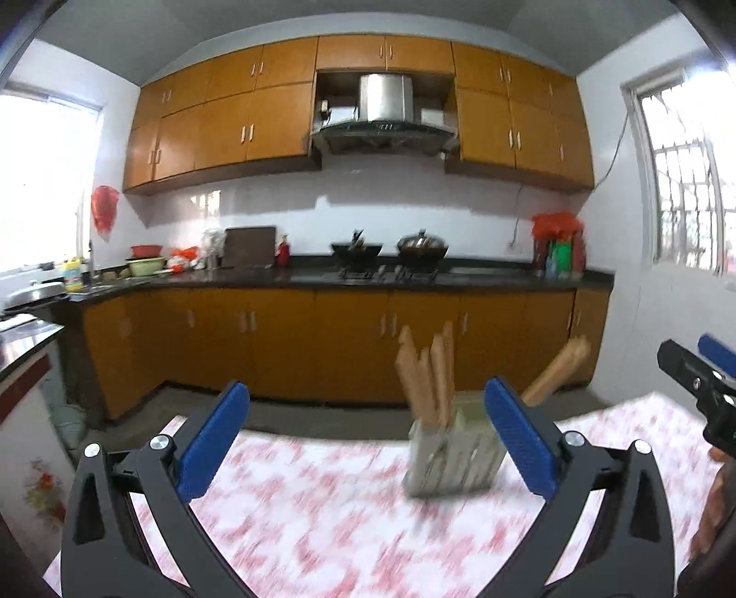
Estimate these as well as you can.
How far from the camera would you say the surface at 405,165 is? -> About 181.8 cm
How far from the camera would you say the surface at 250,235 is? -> About 186.1 cm
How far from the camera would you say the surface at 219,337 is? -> About 146.2 cm
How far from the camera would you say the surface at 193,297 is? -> About 142.2 cm
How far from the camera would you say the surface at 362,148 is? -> About 169.0 cm
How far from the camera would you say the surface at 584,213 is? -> About 162.6 cm
